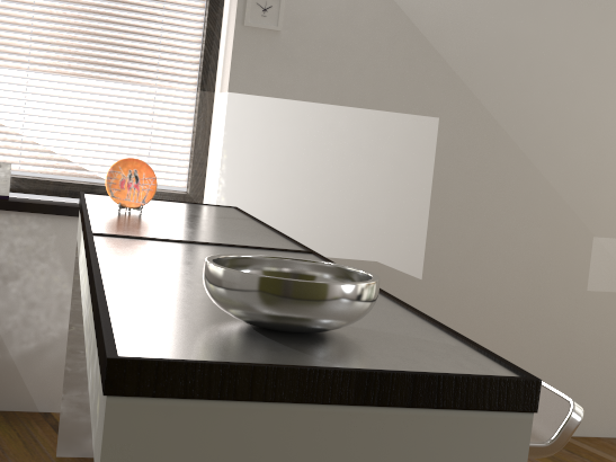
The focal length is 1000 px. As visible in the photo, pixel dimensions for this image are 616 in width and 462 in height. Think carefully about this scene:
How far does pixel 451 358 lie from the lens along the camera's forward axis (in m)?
1.65

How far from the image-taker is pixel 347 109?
16.3ft

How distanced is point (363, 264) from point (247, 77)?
111 cm

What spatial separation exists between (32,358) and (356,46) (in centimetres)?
219

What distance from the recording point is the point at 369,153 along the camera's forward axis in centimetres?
503

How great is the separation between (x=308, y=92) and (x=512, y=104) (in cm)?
110

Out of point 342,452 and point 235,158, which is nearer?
point 342,452

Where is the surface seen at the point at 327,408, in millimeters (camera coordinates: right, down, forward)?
(28, 261, 1469)

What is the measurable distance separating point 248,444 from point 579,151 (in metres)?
4.22

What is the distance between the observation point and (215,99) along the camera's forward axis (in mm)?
5211

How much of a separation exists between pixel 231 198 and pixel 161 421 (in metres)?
3.52

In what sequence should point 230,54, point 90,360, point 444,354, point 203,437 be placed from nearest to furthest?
point 203,437 < point 444,354 < point 90,360 < point 230,54

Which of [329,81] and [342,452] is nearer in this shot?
[342,452]

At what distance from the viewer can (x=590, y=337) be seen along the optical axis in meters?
5.45

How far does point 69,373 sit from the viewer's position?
14.0 ft

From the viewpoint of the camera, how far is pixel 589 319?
5.43 meters

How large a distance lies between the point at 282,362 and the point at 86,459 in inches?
121

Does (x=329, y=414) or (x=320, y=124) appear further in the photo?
(x=320, y=124)

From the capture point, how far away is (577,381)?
17.9 feet

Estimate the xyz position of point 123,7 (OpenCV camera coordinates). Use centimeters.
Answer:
(-91, -110, 498)

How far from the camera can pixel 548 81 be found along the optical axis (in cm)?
522

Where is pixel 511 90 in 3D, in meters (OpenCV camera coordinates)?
(1.07, -0.73, 5.17)

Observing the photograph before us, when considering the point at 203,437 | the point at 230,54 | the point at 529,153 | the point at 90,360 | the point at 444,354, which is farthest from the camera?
the point at 529,153
